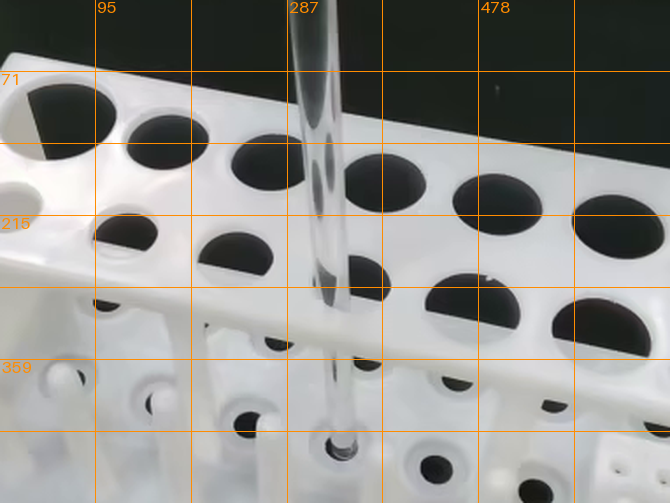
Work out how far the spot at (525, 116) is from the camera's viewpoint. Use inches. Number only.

16.1

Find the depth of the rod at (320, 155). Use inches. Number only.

8.0

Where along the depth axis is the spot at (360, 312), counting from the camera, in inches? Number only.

9.6

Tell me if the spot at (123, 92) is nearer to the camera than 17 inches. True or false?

true

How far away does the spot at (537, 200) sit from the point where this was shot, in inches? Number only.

10.6

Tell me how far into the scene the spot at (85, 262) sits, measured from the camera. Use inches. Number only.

9.9

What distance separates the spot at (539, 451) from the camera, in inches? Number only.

12.4

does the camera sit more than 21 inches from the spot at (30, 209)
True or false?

false

